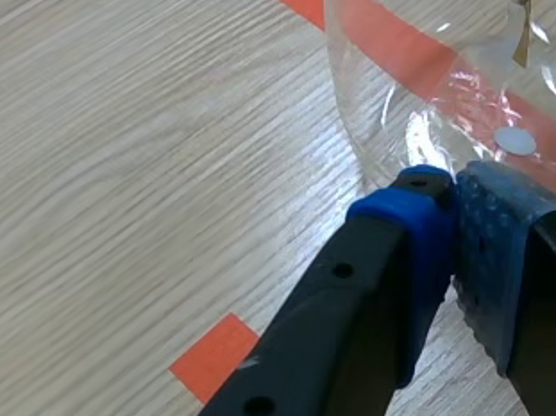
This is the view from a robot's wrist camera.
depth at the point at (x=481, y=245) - 11.2 cm
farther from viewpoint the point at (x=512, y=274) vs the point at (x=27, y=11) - the point at (x=27, y=11)
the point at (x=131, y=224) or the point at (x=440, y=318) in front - the point at (x=440, y=318)
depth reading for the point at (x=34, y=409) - 18.2 cm
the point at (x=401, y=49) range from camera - 14.0 cm
